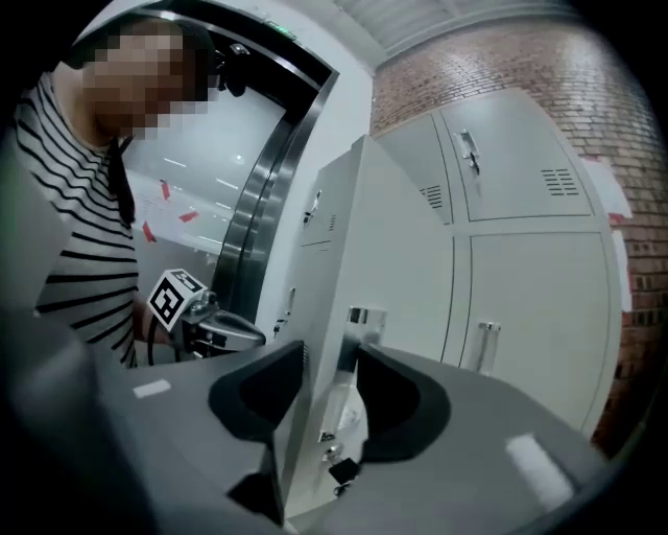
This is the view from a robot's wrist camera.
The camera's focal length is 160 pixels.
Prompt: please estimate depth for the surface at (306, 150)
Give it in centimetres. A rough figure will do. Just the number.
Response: 80

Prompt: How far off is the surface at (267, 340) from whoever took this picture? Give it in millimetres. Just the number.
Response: 605

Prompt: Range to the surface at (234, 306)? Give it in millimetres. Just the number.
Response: 588

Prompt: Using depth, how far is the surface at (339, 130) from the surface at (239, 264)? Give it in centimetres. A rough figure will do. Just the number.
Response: 118

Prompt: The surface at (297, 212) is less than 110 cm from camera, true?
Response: yes

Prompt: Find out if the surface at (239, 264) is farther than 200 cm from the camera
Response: no

